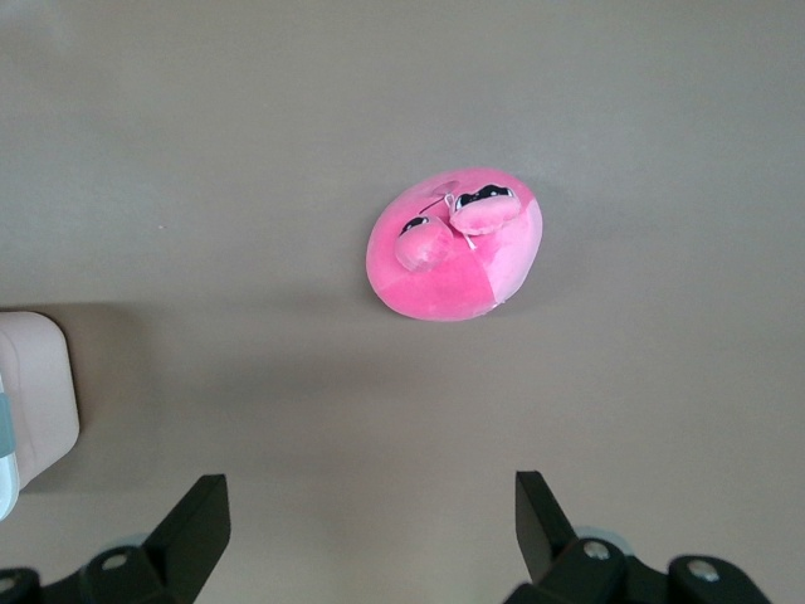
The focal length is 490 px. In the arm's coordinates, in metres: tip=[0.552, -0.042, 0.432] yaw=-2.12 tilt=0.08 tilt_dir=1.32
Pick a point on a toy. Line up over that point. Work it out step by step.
Toy: pixel (454, 244)
Spot straight below the gripper: (417, 316)
Error right in the image ≈ 0.036 m
Error up in the image ≈ 0.074 m
Image right, in the arm's axes = (cos(yaw), sin(yaw)) = (cos(-2.12), sin(-2.12)) = (-0.522, -0.853)
Image up, in the arm's axes = (-sin(yaw), cos(yaw)) = (0.853, -0.522)
Move = error right × image right + error up × image up = 0.036 × (-0.522, -0.853) + 0.074 × (0.853, -0.522) = (0.044, -0.069) m
Target = tip + move = (0.552, -0.042) + (0.044, -0.069) = (0.596, -0.111) m
Distance to move = √(0.044² + (-0.069)²) = 0.082 m
Lined up already (within 0.02 m)? 0.082 ≥ 0.02, so no
